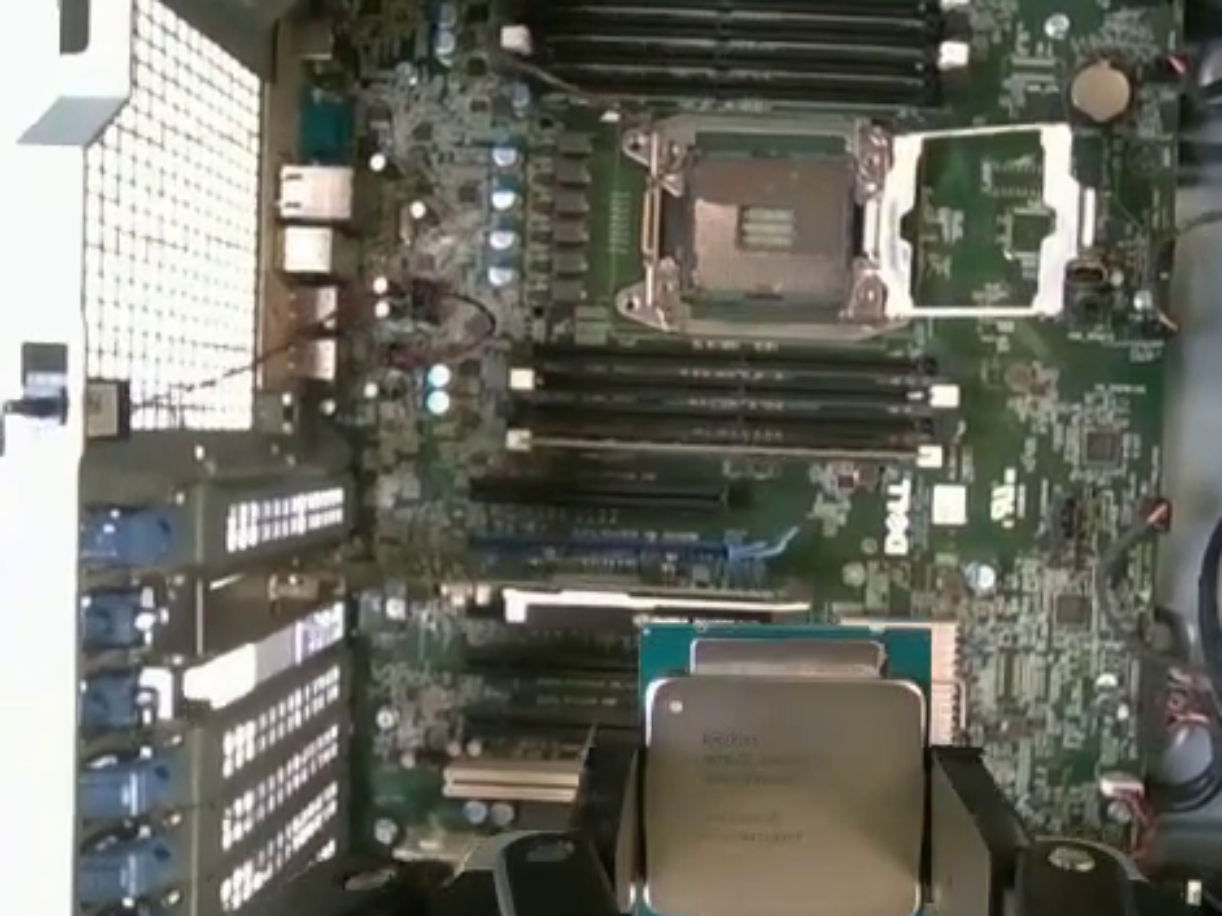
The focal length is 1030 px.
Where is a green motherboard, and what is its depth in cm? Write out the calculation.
Pixel: (764, 273)
Edge pixels: (343, 408), (1161, 408)
Size in pixels = 1161 − 343 = 818 px
Actual size ≈ 29.1 cm
Distance from the camera = focal length × actual size ÷ size in pixels = 1030 × 29.1 ÷ 818 = 36.6 cm
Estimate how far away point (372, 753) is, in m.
0.369
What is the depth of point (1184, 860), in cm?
38.1
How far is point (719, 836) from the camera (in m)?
0.157
